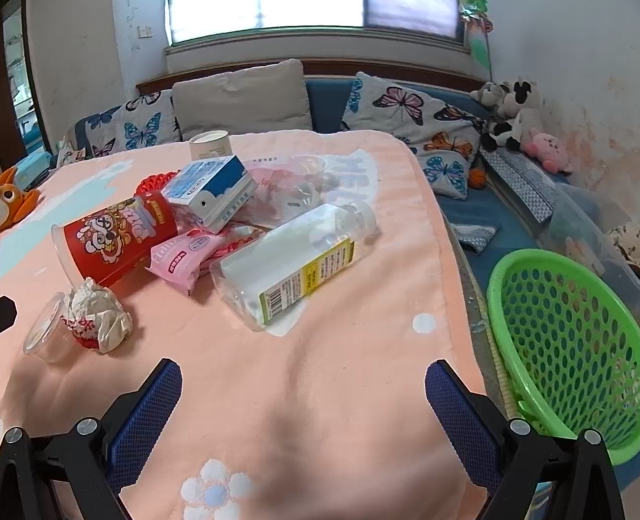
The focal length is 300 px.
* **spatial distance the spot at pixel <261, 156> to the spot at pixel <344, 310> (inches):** 14.1
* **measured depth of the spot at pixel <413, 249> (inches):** 11.8
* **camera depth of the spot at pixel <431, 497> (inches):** 5.0
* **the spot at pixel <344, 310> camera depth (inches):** 9.4
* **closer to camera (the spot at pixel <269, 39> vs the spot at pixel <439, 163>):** spot at pixel <439, 163>
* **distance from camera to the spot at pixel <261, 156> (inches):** 19.5
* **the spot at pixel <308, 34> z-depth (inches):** 59.8
